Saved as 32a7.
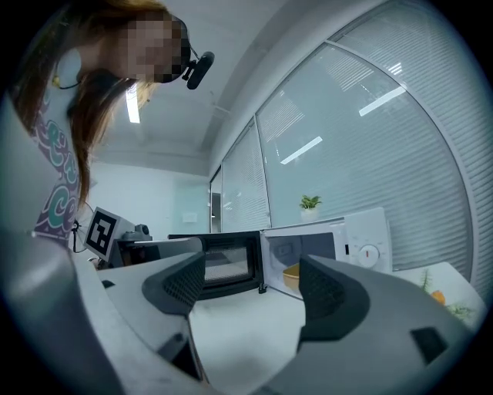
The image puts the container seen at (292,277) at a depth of 28.6cm.
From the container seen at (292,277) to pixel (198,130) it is 312.6cm.
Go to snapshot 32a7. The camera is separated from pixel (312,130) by 61.2cm.
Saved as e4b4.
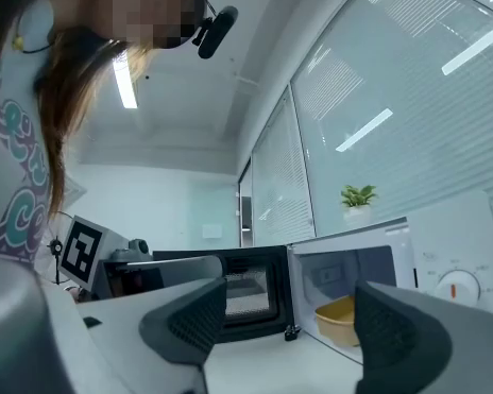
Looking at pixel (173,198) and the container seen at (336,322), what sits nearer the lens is the container seen at (336,322).
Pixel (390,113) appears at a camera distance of 36.9cm.
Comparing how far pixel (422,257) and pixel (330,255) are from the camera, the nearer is pixel (422,257).
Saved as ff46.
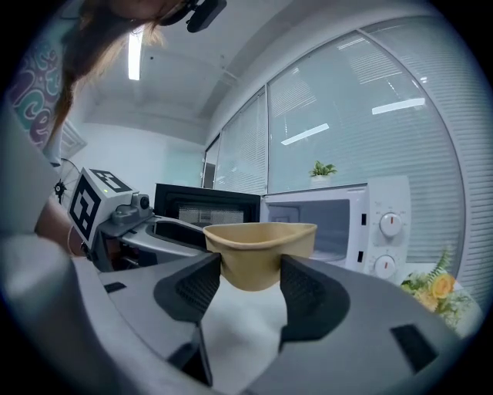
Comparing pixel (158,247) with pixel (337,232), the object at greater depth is pixel (337,232).
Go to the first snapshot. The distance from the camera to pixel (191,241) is 13.6cm.
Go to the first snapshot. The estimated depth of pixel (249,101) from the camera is 140.1cm.
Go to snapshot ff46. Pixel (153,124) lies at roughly 191.2cm from the camera.
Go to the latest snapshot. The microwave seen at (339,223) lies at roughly 41.5cm from the camera.
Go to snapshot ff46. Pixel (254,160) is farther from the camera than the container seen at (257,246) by 93.1cm.
